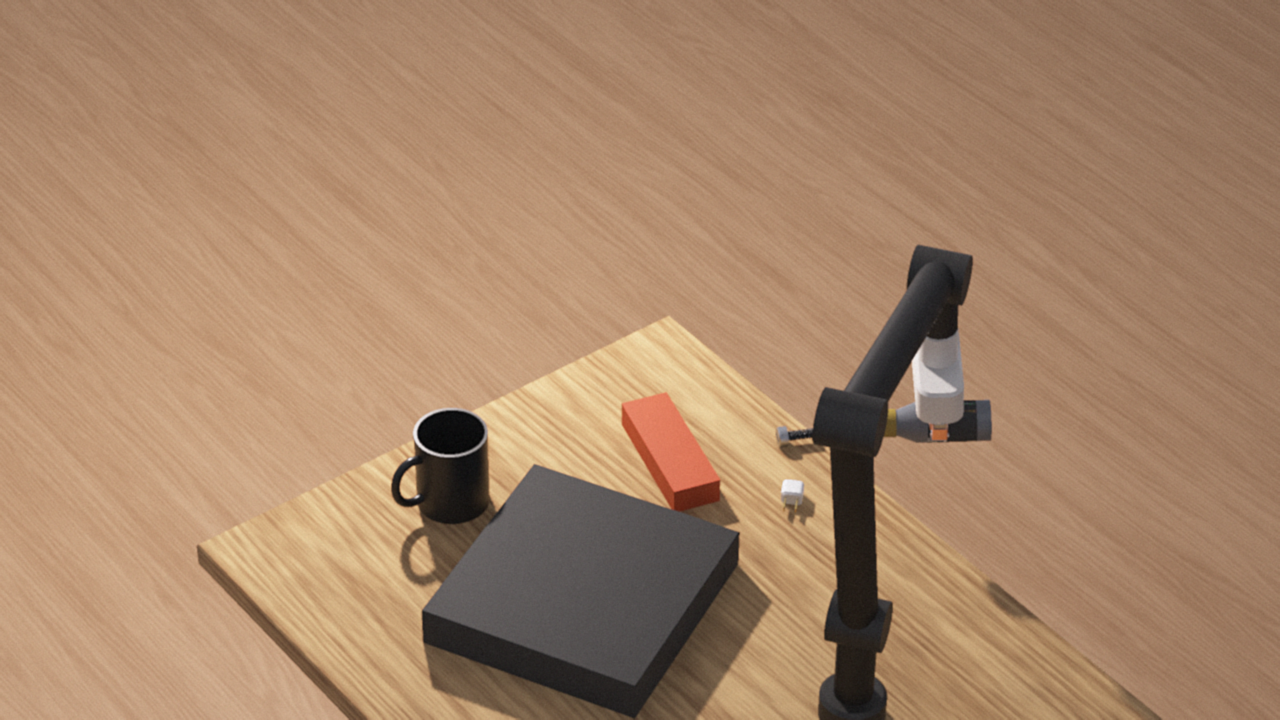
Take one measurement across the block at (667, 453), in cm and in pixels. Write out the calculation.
Real span ≈ 6.1 cm
Endpoints: (647, 466), (694, 438)
Span in the image = sqrt((694 - 647)^2 + (466 - 438)^2) = 55 px
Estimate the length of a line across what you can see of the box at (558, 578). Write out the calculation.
Real span ≈ 24.9 cm
Endpoints: (470, 547), (694, 628)
Span in the image = sqrt((694 - 470)^2 + (628 - 547)^2) = 238 px
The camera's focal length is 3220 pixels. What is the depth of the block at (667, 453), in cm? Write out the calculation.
Depth = focal length * real span / span in the image = 3220 * 6.1 / 55 = 357.1 cm
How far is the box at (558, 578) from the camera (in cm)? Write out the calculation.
Depth = focal length * real span / span in the image = 3220 * 24.9 / 238 = 336.9 cm
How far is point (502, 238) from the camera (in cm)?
495.1
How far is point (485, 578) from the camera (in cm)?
330.5
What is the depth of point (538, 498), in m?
3.40
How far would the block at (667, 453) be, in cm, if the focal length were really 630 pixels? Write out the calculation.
Depth = focal length * real span / span in the image = 630 * 6.1 / 55 = 69.9 cm
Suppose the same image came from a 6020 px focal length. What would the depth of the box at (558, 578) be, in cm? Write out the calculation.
Depth = focal length * real span / span in the image = 6020 * 24.9 / 238 = 629.8 cm
